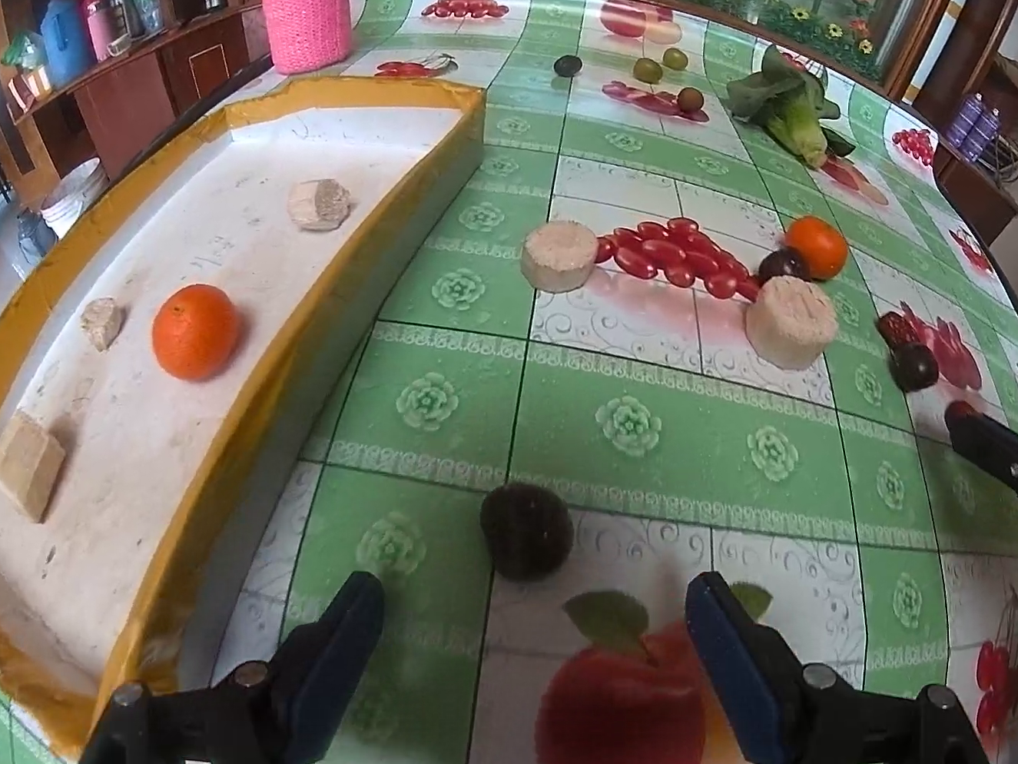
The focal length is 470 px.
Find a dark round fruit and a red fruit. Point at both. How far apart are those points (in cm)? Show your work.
Dark round fruit: pixel (525, 519), depth ≈ 11.9 cm
Red fruit: pixel (618, 724), depth ≈ 11.5 cm
Gap across the image ≈ 6.5 cm
Depth gap = 11.9 − 11.5 = 0.4 cm
Total distance = √(gap across the image² + depth gap²) = √(6.5² + 0.4²) = 6.5 cm
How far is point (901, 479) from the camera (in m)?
0.163
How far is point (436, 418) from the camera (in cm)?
15.0
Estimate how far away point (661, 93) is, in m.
0.299
